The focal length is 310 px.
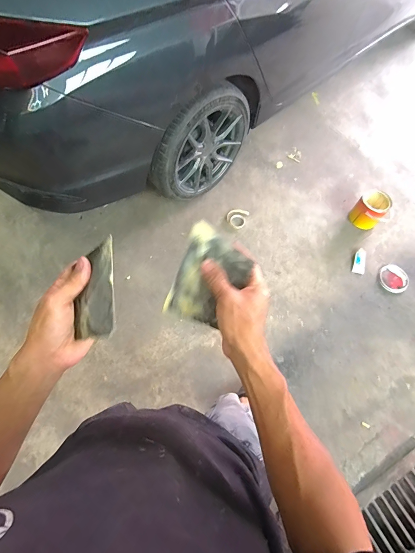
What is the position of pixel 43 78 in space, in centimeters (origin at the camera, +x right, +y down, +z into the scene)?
(-46.7, -56.5, 87.9)

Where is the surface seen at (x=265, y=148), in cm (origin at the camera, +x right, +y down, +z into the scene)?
(36.6, -80.3, 193.3)

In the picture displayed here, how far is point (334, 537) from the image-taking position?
29.3 centimetres

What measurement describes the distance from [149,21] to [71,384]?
138.7cm

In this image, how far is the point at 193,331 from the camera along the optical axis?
144.9cm

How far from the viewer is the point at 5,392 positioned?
13.92 inches

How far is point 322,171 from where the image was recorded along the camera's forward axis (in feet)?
6.039

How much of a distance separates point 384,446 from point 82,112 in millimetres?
1869

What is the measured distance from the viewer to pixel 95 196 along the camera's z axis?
1.248 m

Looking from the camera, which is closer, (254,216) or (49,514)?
(49,514)

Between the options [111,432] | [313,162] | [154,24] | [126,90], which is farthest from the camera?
[313,162]

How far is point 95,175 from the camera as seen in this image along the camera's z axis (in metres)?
1.188

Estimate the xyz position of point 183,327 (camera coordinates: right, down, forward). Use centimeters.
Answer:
(-11.3, 24.0, 145.1)

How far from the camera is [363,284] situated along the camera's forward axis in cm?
158.2

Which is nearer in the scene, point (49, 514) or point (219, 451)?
point (49, 514)

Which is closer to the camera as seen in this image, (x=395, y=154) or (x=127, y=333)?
(x=127, y=333)

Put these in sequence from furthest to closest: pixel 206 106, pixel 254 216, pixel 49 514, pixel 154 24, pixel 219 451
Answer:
pixel 254 216 > pixel 206 106 > pixel 154 24 > pixel 219 451 > pixel 49 514

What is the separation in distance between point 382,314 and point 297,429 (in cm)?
135.9

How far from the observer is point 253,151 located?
1926 mm

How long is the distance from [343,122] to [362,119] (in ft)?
0.464

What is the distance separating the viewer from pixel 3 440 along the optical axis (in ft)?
1.167

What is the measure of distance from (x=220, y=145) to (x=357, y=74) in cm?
142.5

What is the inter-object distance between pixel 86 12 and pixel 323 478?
4.444 ft
